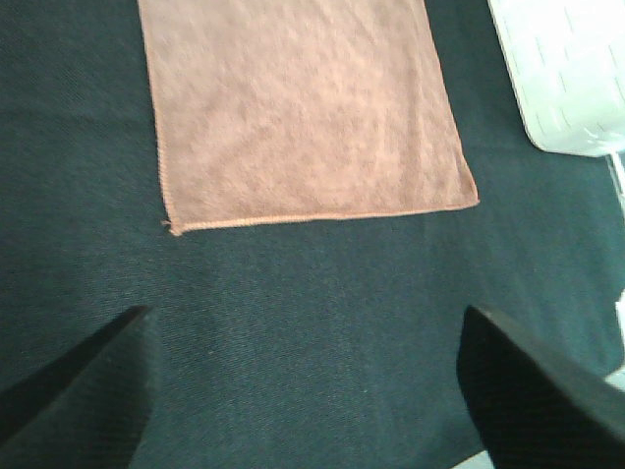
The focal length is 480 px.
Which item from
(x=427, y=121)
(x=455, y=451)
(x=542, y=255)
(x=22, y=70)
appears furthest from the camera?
(x=542, y=255)

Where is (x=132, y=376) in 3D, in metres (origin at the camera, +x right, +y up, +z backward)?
(-0.037, -0.029, -0.103)

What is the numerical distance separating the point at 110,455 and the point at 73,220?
20.0cm

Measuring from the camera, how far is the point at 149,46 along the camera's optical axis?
316 mm

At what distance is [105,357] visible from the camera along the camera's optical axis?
92 millimetres

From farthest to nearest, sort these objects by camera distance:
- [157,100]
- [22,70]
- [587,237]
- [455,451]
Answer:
[587,237] → [455,451] → [157,100] → [22,70]

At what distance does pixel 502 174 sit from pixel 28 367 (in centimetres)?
50.3

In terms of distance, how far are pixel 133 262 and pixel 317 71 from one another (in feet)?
0.748

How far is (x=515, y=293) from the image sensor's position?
0.528 m

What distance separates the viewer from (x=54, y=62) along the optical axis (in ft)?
0.906

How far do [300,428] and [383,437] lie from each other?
78mm

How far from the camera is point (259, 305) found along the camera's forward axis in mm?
328

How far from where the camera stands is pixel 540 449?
0.087m

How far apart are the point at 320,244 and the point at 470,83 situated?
1.053 feet

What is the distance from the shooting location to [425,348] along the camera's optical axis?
1.379 feet

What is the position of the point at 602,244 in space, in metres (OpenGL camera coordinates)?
(0.411, -0.013, -0.696)

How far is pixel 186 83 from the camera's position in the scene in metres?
0.327

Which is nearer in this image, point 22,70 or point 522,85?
point 22,70

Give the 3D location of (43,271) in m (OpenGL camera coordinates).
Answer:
(-0.138, -0.019, -0.253)

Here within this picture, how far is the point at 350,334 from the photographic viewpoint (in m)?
0.372

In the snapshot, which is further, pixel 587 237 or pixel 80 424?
pixel 587 237

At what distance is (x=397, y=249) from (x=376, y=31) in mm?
218

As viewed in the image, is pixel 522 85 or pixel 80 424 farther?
pixel 522 85
